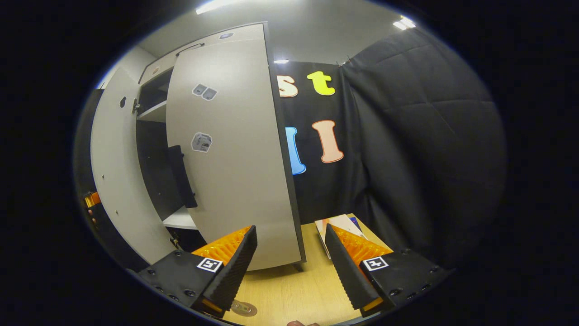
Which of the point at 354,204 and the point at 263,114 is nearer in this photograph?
the point at 263,114

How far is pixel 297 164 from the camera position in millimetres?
808

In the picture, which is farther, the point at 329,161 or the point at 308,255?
the point at 329,161

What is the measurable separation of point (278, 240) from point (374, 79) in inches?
43.59

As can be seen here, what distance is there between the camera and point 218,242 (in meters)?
0.097

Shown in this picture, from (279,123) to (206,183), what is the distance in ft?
0.728

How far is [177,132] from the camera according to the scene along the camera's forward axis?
0.791 ft

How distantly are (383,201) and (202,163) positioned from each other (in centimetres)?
102.4

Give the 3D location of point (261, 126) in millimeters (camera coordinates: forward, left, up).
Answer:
(293, 64, 99)

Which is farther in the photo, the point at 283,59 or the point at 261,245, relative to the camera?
the point at 283,59

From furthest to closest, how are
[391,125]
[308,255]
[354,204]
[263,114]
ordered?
[354,204] > [391,125] > [308,255] > [263,114]

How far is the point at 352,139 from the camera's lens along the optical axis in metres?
0.966

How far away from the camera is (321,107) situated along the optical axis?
91.2cm

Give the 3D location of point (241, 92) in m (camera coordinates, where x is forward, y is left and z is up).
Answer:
(0.266, 0.108, 0.185)

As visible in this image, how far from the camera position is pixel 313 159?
0.889 meters

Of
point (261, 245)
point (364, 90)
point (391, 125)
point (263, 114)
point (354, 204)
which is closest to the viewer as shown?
point (263, 114)

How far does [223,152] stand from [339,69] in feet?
4.184

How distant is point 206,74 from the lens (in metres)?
0.229

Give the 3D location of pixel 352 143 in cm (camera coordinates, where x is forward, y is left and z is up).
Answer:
(96.7, -44.9, 19.2)

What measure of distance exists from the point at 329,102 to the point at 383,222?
1.067m

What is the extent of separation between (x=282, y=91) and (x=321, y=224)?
36.66 inches

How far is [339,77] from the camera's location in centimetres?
95.4

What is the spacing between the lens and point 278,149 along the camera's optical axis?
314 mm
